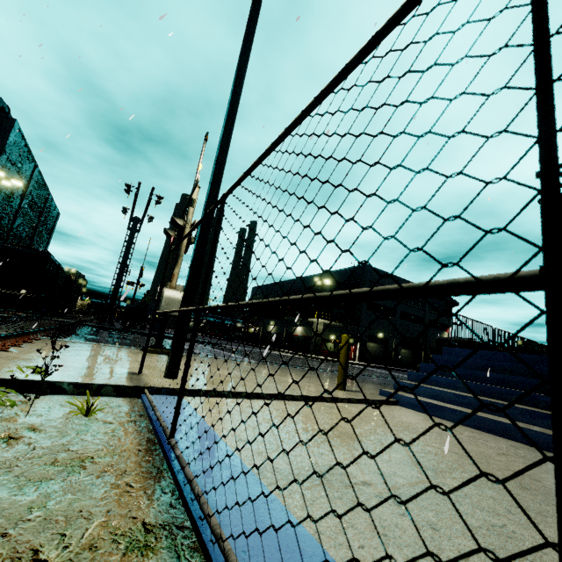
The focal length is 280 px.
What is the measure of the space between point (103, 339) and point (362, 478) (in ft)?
45.5

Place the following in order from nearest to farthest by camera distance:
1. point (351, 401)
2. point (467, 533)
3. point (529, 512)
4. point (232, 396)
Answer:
point (467, 533)
point (529, 512)
point (232, 396)
point (351, 401)

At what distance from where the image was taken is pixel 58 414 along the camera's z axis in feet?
8.23

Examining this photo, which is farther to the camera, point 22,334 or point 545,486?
point 22,334

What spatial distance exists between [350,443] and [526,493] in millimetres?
1415

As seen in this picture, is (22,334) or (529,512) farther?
(22,334)

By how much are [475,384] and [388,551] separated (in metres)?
5.62

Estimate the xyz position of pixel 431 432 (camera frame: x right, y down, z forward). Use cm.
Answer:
(212, 213, 395)

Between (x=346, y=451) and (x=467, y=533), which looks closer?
(x=467, y=533)

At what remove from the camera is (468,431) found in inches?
174

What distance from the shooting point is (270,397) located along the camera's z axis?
440 centimetres

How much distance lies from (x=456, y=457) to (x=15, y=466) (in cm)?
371

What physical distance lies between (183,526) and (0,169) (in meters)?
32.1

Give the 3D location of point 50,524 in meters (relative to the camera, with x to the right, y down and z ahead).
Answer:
(-1.01, 1.06, 1.23)

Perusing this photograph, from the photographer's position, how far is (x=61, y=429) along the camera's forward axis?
2.21 meters

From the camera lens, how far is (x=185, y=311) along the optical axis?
268cm

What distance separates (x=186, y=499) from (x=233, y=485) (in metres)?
0.31

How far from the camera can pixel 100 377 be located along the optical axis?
3629 mm

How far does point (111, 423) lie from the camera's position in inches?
98.4

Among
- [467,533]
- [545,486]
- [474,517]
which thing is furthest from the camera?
[545,486]

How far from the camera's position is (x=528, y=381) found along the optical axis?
5.41 metres

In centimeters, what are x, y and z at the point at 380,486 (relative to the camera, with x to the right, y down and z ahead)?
(71, 146, 200)

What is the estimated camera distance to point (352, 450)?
8.73 feet
